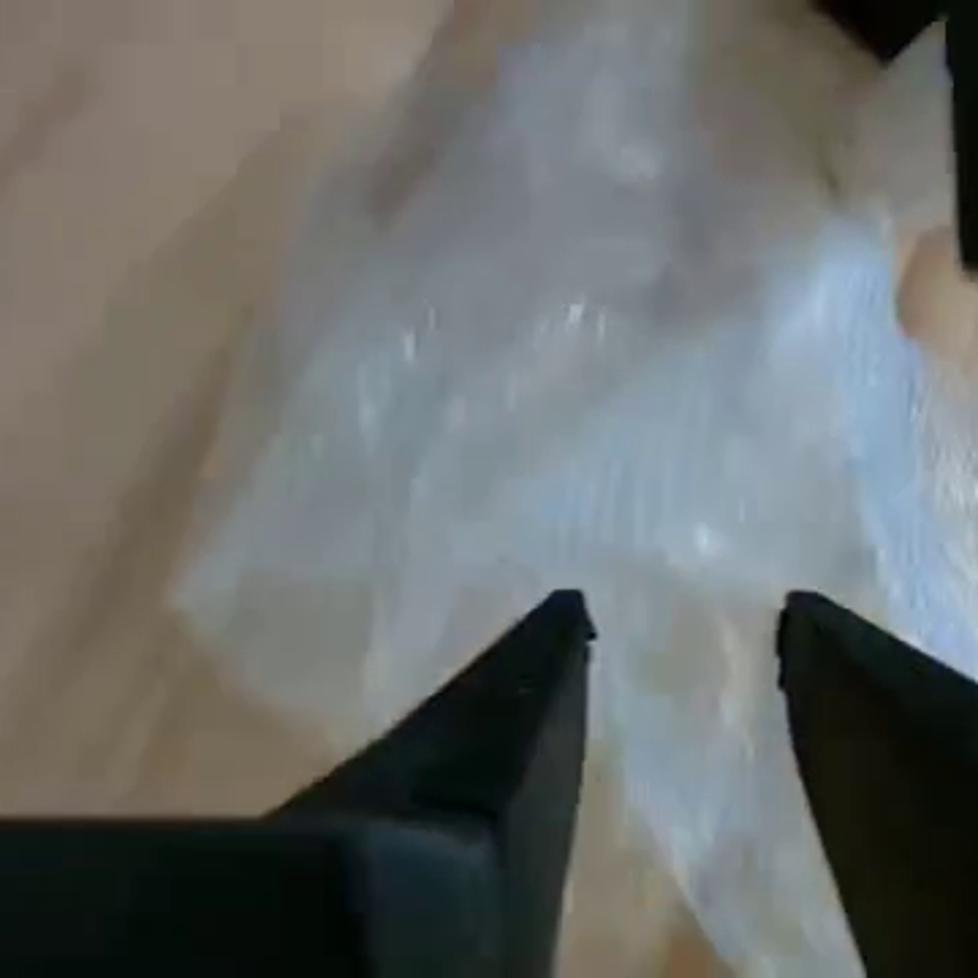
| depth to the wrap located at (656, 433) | 33.6 centimeters |
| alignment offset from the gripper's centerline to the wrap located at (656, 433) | right by 0.2 centimeters, down by 4.2 centimeters |
